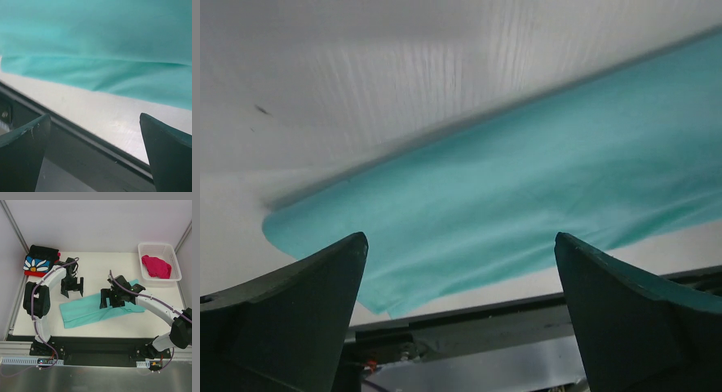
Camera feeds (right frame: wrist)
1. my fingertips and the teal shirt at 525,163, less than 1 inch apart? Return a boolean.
false
